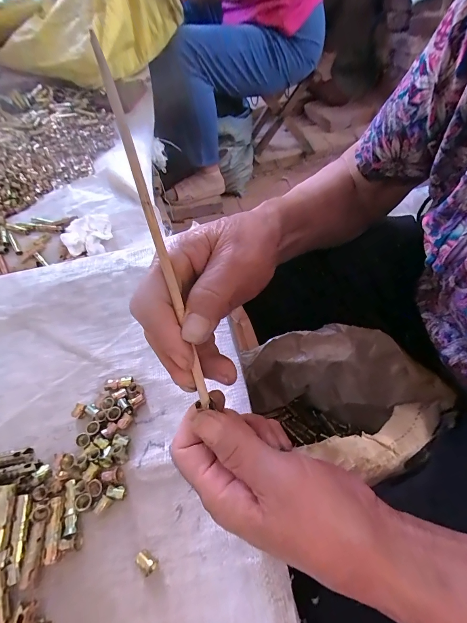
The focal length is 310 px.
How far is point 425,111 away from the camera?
248 mm

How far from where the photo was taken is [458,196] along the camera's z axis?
0.789ft

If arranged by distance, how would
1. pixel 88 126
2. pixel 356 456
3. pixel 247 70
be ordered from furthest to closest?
pixel 247 70
pixel 88 126
pixel 356 456

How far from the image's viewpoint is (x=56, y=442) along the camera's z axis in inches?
10.23

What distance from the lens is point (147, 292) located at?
0.574 feet

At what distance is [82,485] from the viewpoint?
23.7 cm

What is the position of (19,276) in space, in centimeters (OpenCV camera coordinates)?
(-25.9, -4.2, 37.5)

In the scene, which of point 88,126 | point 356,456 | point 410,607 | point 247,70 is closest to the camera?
point 410,607

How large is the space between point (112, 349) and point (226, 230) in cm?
19.4

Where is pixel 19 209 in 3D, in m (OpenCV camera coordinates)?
(-0.333, -0.159, 0.479)

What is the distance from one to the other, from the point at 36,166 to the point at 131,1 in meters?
0.726

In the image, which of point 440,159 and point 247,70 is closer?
point 440,159

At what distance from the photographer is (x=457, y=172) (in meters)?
0.253

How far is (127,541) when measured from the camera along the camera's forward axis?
0.731ft

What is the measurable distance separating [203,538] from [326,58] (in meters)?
1.883

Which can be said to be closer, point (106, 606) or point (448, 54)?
point (106, 606)

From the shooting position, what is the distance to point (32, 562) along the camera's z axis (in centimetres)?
21.2

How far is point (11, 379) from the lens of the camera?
1.013 feet

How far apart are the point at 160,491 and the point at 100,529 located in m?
0.048

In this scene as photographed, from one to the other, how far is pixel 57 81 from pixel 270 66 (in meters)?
0.902

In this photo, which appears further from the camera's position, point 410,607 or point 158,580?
point 158,580

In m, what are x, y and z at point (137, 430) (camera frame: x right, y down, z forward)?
(-0.082, 0.103, 0.266)

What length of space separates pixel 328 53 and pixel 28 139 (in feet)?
4.798
